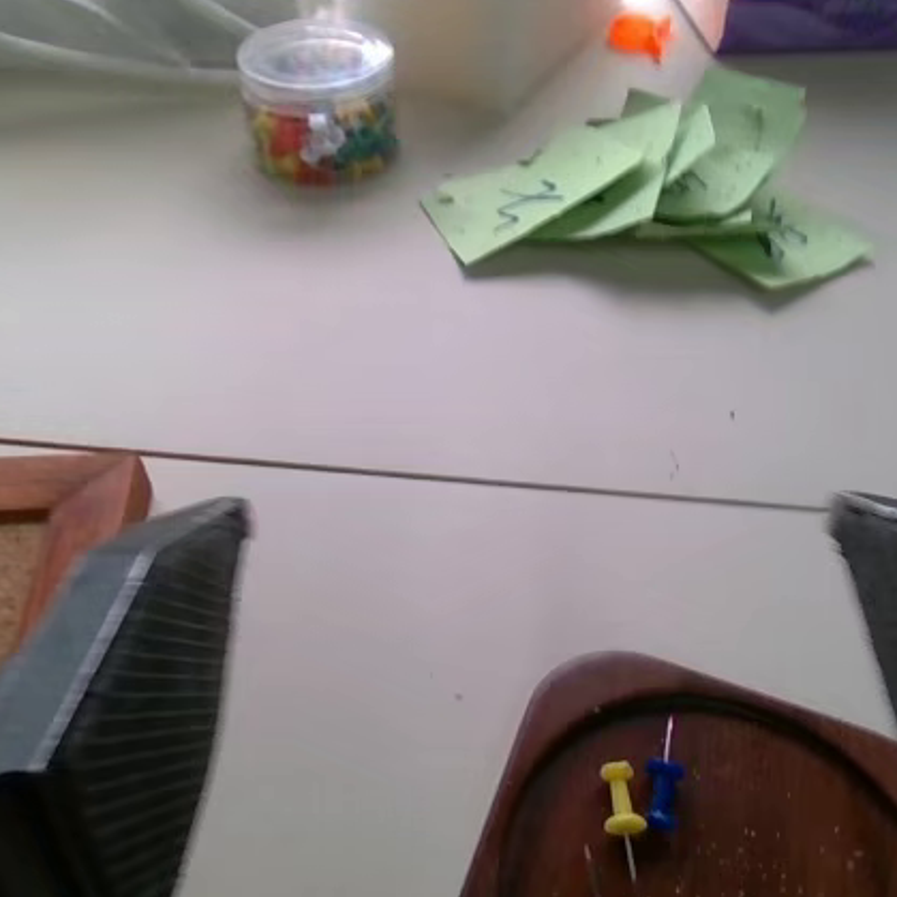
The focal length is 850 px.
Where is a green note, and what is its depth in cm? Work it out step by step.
Position in the image: (484, 213)
Opposite edges: (440, 232), (618, 143)
Apparent size = sqrt((618 - 440)^2 + (232 - 143)^2) = 199 px
True size ≈ 7.7 cm
Distance = focal length * true size / apparent size = 850 * 7.7 / 199 = 32.9 cm
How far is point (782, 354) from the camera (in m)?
0.269
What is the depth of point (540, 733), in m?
0.182
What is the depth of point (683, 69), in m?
0.400
